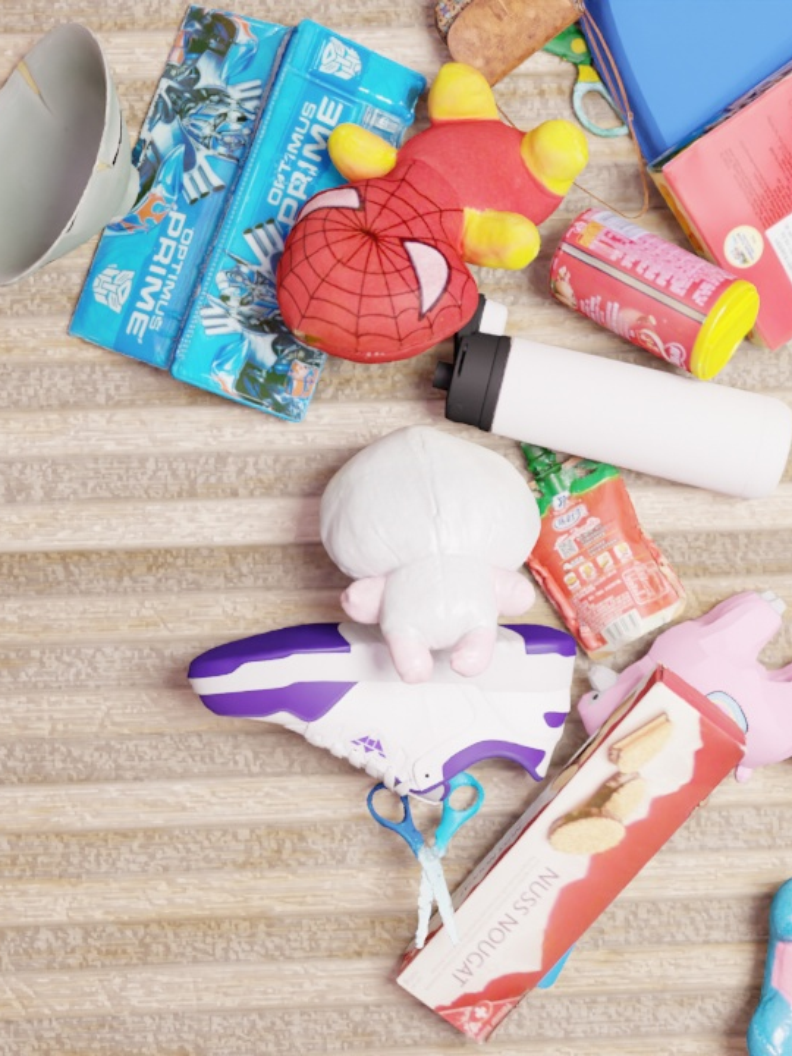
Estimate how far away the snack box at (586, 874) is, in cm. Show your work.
Endpoints: (709, 698), (429, 1009)
Actual size ≈ 26.7 cm
Size in the image = √((709 − 429)² + (1009 − 698)²) = 418 px
Focal length ≈ 1350 px
Distance = focal length × actual size / size in the image = 1350 × 26.7 / 418 = 86.2 cm
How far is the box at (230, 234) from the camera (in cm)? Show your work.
Endpoints: (315, 23), (183, 382)
Actual size ≈ 24.8 cm
Size in the image = √((315 − 183)² + (382 − 23)²) = 382 px
Distance = focal length × actual size / size in the image = 1350 × 24.8 / 382 = 87.6 cm
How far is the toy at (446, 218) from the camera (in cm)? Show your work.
Endpoints: (481, 74), (332, 355)
Actual size ≈ 19.7 cm
Size in the image = √((481 − 332)² + (355 − 74)²) = 318 px
Distance = focal length × actual size / size in the image = 1350 × 19.7 / 318 = 83.6 cm
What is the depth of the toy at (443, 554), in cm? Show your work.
Endpoints: (419, 425), (419, 683)
Actual size ≈ 16.0 cm
Size in the image = 683 − 425 = 258 px
Distance = focal length × actual size / size in the image = 1350 × 16.0 / 258 = 83.7 cm
